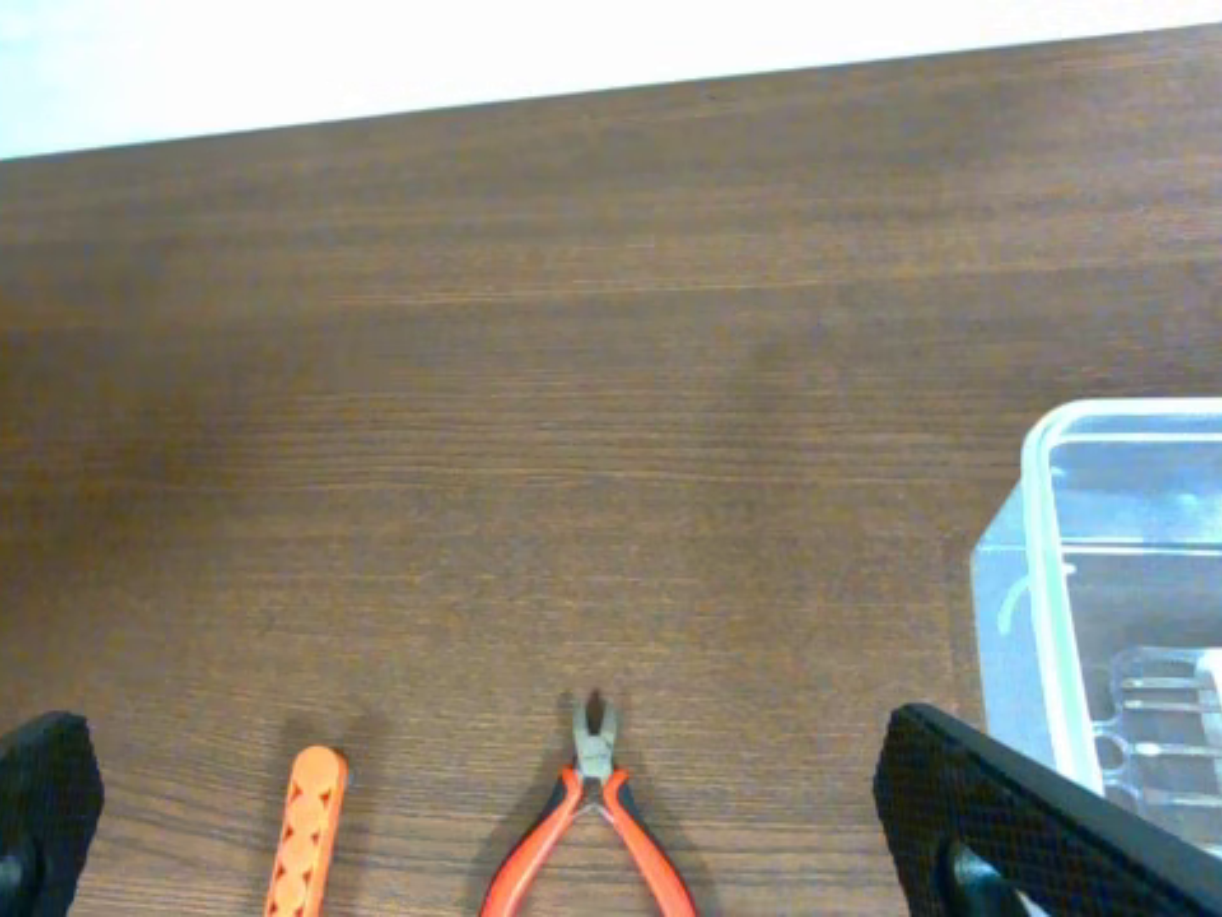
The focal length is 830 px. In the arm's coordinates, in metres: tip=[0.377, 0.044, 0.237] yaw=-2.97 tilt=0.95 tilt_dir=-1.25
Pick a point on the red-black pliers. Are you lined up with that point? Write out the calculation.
Red-black pliers: at (584, 775)
Where the gripper would land if it went straight down: (627, 845)
Offset right in the image: about -0.015 m
Offset up in the image: about 0.025 m
Image right, in the arm's axes = (cos(yaw), sin(yaw)) = (cos(-2.97), sin(-2.97)) = (-0.985, -0.171)
Image up, in the arm's axes = (-sin(yaw), cos(yaw)) = (0.171, -0.985)
Move = offset right * image right + offset up * image up = -0.015 * (-0.985, -0.171) + 0.025 * (0.171, -0.985) = (0.019, -0.022) m
Target = tip + move = (0.377, 0.044) + (0.019, -0.022) = (0.396, 0.022) m
Length of the move = sqrt(0.019^2 + (-0.022)^2) = 0.029 m
Lined up (within 0.02 m)? 0.029 >= 0.02, so no
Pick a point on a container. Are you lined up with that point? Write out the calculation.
Container: at (1139, 559)
Where the gripper would land if it went straight down: (627, 845)
Offset right in the image: about 0.202 m
Offset up in the image: about 0.099 m
Image right, in the arm's axes = (cos(yaw), sin(yaw)) = (cos(-2.97), sin(-2.97)) = (-0.985, -0.171)
Image up, in the arm's axes = (-sin(yaw), cos(yaw)) = (0.171, -0.985)
Move = offset right * image right + offset up * image up = 0.202 * (-0.985, -0.171) + 0.099 * (0.171, -0.985) = (-0.182, -0.132) m
Target = tip + move = (0.377, 0.044) + (-0.182, -0.132) = (0.195, -0.088) m
Length of the move = sqrt((-0.182)^2 + (-0.132)^2) = 0.225 m
Lined up (within 0.02 m)? 0.225 >= 0.02, so no
